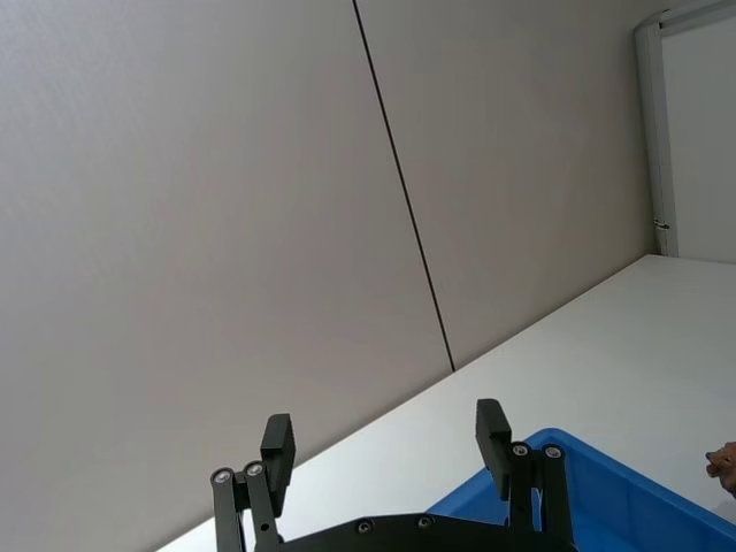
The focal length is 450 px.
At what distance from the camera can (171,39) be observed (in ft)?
1.332

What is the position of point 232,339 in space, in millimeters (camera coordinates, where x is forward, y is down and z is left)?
(467, 73, 141)

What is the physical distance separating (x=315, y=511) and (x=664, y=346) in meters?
0.432

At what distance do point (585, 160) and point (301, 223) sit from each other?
44.3 cm

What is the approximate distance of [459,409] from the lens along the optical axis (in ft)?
1.713

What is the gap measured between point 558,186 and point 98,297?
1.917 ft

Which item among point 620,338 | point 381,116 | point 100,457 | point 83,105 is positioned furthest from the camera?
point 620,338

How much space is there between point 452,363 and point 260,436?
0.858 ft

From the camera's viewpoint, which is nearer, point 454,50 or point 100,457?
point 100,457

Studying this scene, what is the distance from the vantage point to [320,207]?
0.491 metres

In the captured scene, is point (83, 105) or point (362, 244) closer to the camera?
point (83, 105)

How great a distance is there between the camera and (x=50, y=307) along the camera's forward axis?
0.389 meters

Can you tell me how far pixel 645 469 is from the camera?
0.382 meters

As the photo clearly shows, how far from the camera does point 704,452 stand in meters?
0.383

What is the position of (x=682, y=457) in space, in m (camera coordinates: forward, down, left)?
(0.384, 0.161, -0.267)

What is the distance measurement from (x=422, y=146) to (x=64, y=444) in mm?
474

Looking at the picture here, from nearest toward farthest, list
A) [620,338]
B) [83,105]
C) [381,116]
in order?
[83,105]
[381,116]
[620,338]

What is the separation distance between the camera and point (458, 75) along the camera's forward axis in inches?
21.48

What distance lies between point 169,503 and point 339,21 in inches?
20.79

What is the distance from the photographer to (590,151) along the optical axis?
0.663 metres

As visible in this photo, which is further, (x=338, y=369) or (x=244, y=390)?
(x=338, y=369)

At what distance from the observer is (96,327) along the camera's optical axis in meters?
0.407

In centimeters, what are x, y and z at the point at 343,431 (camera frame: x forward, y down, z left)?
(54.1, 19.4, 3.2)
